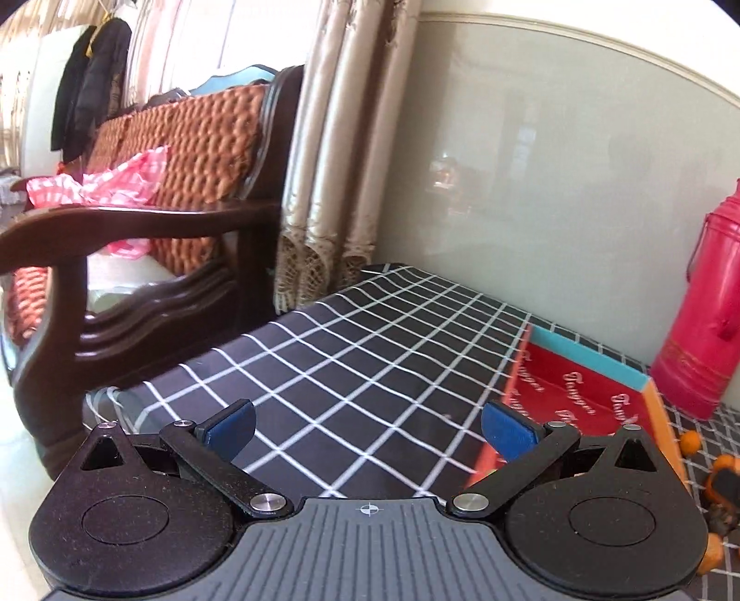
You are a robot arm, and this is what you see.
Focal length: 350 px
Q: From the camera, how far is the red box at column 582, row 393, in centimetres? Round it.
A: 33 cm
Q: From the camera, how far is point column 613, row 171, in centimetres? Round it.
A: 42 cm
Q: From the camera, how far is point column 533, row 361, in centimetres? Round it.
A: 35 cm
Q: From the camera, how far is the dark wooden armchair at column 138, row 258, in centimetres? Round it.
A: 69 cm
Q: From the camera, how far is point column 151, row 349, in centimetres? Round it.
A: 52 cm
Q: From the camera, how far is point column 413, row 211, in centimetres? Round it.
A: 64 cm
